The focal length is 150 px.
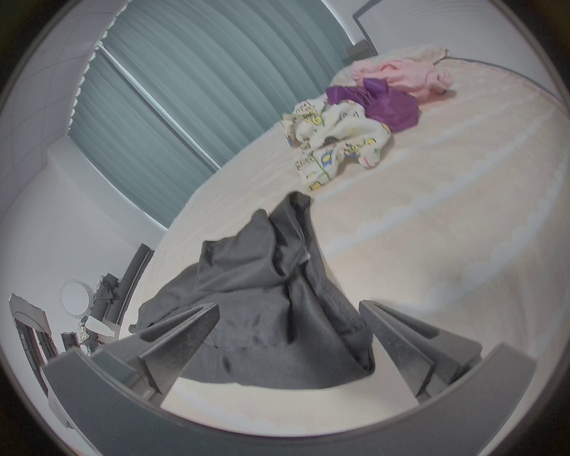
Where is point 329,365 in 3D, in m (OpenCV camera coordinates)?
(0.028, 0.087, 0.076)

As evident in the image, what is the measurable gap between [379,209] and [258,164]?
1.471 feet

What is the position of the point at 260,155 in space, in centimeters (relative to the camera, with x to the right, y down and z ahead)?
(-9.7, -29.4, 58.0)

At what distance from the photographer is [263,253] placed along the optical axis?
0.179m

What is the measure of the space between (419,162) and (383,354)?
189 millimetres

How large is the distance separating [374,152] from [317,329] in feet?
0.639

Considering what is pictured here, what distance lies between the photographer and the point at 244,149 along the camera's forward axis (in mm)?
1096

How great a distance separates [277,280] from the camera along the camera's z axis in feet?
0.455

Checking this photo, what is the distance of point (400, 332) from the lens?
0.049 m

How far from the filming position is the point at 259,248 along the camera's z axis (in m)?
0.191

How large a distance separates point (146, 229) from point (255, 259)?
268.3 cm

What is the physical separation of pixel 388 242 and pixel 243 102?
5.253 feet

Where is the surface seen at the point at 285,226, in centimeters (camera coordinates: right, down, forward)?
(0.1, -0.2, 18.9)

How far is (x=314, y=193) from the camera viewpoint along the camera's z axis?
0.691 ft

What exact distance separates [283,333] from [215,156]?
1777mm

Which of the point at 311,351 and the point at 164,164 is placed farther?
the point at 164,164

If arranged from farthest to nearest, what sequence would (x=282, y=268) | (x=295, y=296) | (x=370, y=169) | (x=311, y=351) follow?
(x=370, y=169)
(x=282, y=268)
(x=295, y=296)
(x=311, y=351)

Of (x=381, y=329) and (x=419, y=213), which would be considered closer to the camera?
(x=381, y=329)

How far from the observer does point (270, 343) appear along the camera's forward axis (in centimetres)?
10.6

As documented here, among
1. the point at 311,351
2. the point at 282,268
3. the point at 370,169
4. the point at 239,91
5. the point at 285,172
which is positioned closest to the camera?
the point at 311,351

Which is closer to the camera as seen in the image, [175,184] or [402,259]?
[402,259]

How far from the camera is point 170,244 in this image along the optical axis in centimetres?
66.5

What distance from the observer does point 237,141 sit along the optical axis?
4.533 feet
